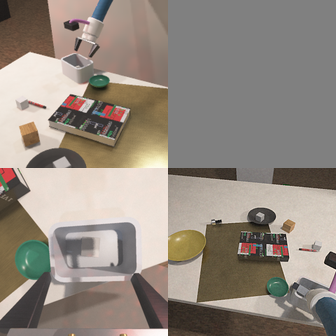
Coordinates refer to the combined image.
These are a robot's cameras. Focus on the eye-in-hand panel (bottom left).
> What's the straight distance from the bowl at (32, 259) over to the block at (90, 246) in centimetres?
13.3 cm
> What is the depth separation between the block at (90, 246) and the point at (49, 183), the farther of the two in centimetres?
3.5 cm
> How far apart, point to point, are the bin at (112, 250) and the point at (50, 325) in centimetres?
52.0 cm
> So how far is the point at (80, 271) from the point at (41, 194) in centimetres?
18.0 cm
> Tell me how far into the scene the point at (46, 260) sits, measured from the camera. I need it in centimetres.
21.3 cm
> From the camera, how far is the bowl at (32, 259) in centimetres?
21.5 cm
